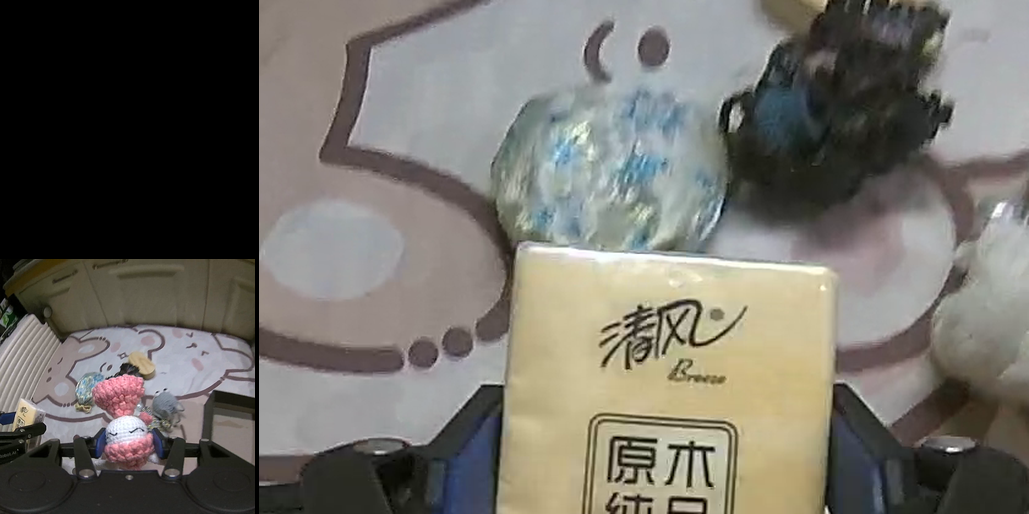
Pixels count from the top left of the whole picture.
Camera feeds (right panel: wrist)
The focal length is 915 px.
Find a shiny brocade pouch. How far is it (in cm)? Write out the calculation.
Position in the image: (612, 171)
Endpoints: (493, 160), (728, 172)
Size in pixels = sqrt((728 - 493)^2 + (172 - 160)^2) = 235 px
True size ≈ 9.0 cm
Distance = focal length * true size / size in pixels = 915 * 9.0 / 235 = 35.0 cm
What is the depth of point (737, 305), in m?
0.138
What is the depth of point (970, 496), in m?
0.090
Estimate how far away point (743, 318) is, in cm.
13.8
